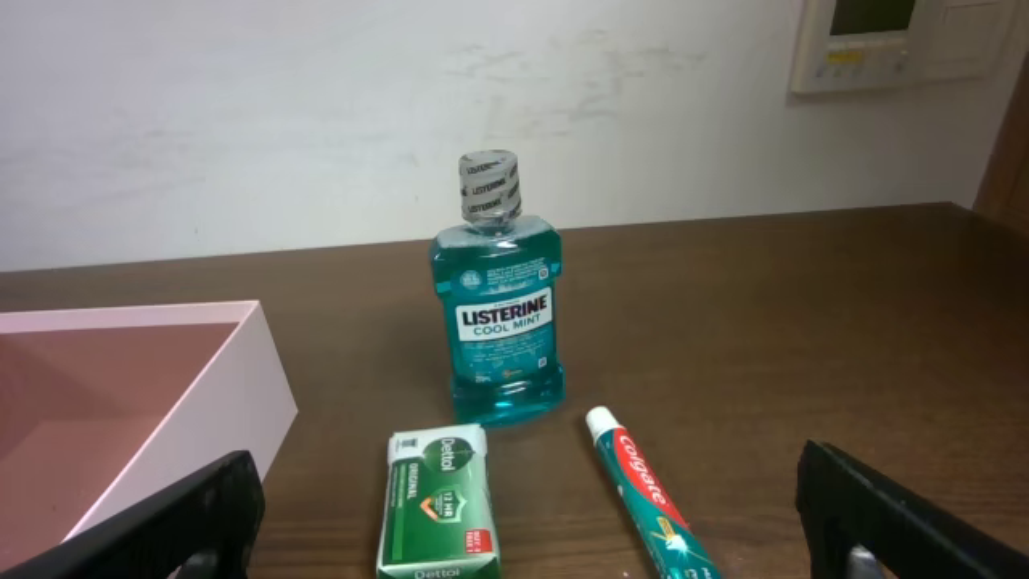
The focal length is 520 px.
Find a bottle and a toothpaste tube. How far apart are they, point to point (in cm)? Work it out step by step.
Bottle: at (494, 256), depth ≈ 28.6 cm
Toothpaste tube: at (640, 484), depth ≈ 27.8 cm
Offset in the image plane ≈ 14.5 cm
Depth offset = 28.6 - 27.8 = 0.8 cm
Straight-line distance = √(offset in the image plane² + depth offset²) = √(14.5² + 0.8²) = 14.5 cm
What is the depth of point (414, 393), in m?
0.381
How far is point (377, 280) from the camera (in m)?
0.538
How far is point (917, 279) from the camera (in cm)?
48.1
